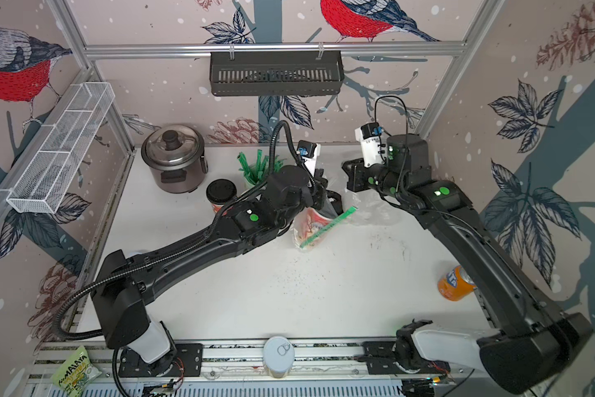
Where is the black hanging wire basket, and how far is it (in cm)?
(282, 73), 108.1 cm
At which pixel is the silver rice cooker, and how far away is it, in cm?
(175, 159), 93.8 cm
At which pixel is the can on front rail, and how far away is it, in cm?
(278, 352), 71.2 cm
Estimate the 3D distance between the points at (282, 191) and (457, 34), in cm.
84.8
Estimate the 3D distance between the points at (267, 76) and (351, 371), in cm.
91.7
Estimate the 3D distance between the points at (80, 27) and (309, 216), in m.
0.879
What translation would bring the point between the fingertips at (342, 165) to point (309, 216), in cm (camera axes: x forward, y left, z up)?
2.4, 8.0, -13.1
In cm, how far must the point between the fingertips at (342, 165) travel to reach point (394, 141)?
20.3
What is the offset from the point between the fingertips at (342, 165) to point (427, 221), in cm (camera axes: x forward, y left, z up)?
-24.2, -7.4, -9.9
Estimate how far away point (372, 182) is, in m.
0.632
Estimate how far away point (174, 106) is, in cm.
114.5
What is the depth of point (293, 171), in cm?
54.3
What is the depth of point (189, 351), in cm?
75.7
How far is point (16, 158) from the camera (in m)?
0.711
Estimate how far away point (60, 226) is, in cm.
86.8
